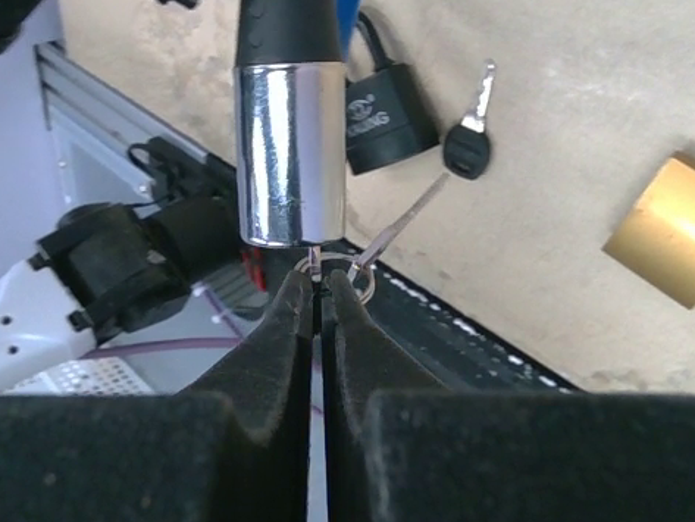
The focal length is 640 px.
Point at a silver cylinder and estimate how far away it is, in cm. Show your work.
Location: (288, 94)
Edges: (289, 65), (292, 246)
Apparent size = √((292 - 289)² + (246 - 65)²) = 181 px
Real size ≈ 3.8 cm
Distance from the camera = focal length × real size / apparent size = 640 × 3.8 / 181 = 13.4 cm
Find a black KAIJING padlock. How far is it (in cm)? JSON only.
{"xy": [393, 131], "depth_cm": 33.5}
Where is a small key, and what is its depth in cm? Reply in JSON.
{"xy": [466, 143], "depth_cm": 33.1}
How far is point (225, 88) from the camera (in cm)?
46.2
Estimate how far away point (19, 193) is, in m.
0.703
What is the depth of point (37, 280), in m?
0.397
